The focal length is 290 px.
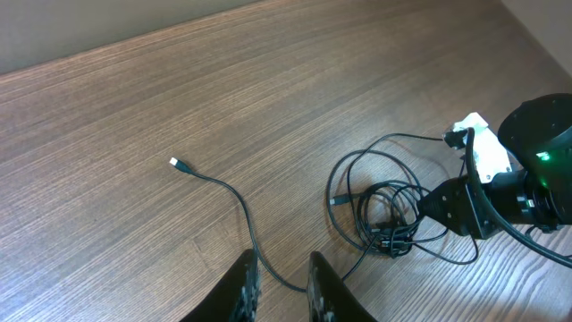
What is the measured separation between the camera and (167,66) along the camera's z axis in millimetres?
403

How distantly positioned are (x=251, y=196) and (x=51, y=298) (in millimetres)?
224

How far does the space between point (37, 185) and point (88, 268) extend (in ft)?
0.347

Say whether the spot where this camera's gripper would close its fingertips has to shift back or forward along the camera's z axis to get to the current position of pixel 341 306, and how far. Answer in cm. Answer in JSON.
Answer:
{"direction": "back", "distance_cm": 3.6}

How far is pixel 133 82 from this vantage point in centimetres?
37.9

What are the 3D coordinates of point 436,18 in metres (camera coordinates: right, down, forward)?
(0.338, -0.323, 0.647)

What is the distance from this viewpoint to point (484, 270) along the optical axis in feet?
1.439

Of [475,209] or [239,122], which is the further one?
[239,122]

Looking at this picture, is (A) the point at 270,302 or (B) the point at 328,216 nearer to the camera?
(A) the point at 270,302

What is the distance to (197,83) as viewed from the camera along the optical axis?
407 millimetres

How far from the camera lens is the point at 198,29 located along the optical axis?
1.445 ft

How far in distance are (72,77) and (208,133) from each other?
17.9 cm

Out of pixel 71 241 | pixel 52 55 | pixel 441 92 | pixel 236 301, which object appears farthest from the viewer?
pixel 441 92

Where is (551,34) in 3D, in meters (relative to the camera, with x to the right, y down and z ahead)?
(0.673, -0.323, 0.728)

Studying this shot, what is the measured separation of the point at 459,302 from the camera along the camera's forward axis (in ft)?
1.335

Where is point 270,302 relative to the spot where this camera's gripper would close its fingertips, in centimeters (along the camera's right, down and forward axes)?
(-1.8, 12.9, 23.8)

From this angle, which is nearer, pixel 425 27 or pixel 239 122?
pixel 239 122

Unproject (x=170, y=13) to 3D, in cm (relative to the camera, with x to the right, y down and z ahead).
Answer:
(-17.0, -21.6, 42.1)

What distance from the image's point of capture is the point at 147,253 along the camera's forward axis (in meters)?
0.315

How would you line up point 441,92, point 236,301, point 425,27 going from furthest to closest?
1. point 425,27
2. point 441,92
3. point 236,301

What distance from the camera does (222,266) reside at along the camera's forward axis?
332mm

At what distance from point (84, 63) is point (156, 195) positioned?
0.654 ft

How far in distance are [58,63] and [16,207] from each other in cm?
18.1

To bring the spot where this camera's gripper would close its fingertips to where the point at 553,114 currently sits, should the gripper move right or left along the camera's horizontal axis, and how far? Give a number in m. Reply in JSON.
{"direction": "right", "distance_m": 0.208}

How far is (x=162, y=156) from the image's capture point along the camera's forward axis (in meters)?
0.357

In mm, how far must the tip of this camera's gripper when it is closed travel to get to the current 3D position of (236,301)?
36

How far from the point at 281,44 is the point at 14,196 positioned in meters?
0.401
